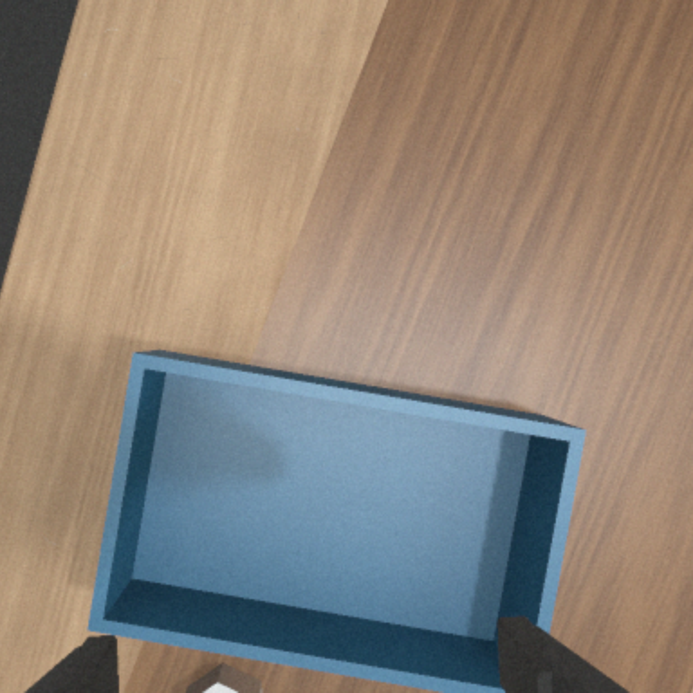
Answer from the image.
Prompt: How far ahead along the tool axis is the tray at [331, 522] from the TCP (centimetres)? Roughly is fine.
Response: 15cm.

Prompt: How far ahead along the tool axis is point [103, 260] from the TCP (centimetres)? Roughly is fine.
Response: 15cm.

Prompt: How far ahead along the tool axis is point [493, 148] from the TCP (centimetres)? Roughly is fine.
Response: 15cm.

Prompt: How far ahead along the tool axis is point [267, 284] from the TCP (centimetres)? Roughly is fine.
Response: 15cm.

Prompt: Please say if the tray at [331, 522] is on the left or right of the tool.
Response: Right.

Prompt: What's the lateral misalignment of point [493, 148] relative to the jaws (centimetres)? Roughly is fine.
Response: Right 8cm.

